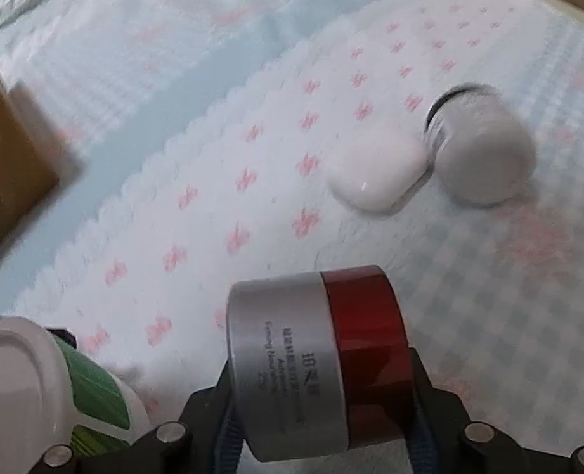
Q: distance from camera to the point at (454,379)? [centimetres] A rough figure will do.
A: Depth: 15 centimetres.
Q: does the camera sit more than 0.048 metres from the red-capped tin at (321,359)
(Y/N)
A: Y
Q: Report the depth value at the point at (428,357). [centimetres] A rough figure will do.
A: Depth: 15 centimetres.
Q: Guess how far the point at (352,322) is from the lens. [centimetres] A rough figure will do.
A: Approximately 9 centimetres.
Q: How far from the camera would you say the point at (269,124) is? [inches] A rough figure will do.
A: I'd estimate 10 inches.
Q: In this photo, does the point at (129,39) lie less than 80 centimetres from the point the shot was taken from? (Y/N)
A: Y
